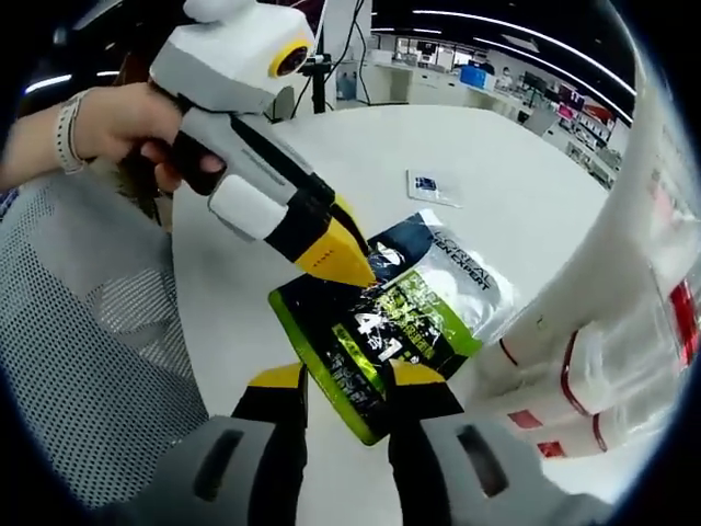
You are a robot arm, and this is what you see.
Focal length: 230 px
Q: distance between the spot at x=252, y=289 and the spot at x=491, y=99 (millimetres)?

3029 millimetres.

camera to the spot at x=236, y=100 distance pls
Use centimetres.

8.1 centimetres.

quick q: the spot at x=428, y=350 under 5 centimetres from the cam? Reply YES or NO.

NO.

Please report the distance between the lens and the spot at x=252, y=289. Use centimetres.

15.3 centimetres.

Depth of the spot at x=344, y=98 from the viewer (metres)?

2.979 metres.

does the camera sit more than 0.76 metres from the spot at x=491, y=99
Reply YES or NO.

YES.

